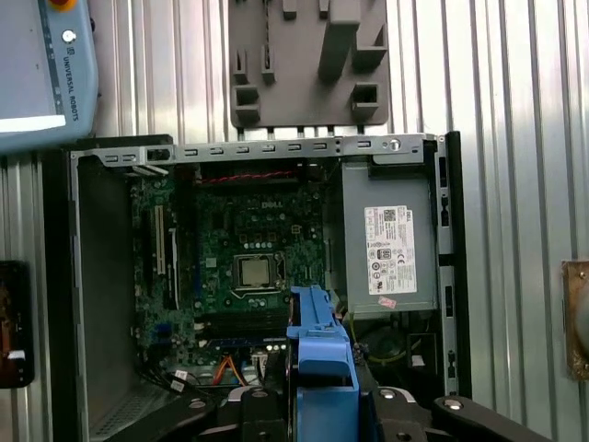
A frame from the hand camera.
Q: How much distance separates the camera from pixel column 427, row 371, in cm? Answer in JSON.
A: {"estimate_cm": 32.4}
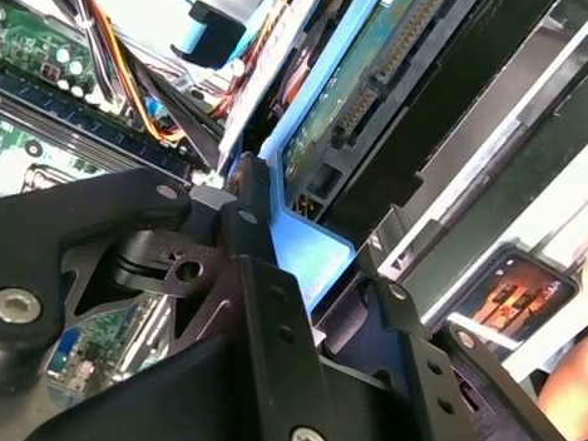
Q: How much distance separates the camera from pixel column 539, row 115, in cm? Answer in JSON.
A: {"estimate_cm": 17.2}
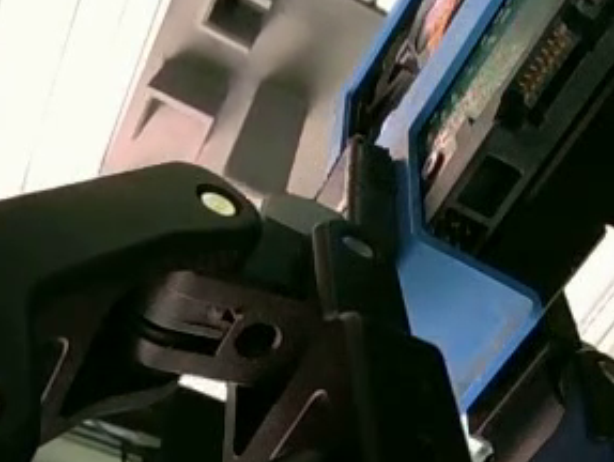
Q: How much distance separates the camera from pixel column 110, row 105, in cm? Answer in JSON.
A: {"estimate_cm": 50.5}
